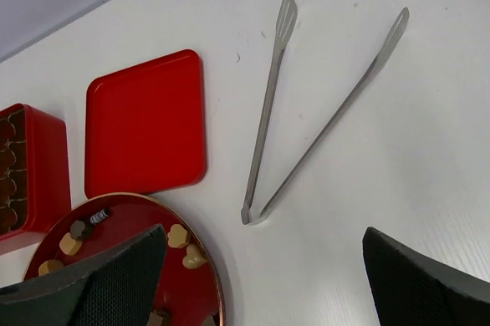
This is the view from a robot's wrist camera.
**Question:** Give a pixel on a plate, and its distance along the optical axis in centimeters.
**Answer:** column 134, row 222, 41.7 centimeters

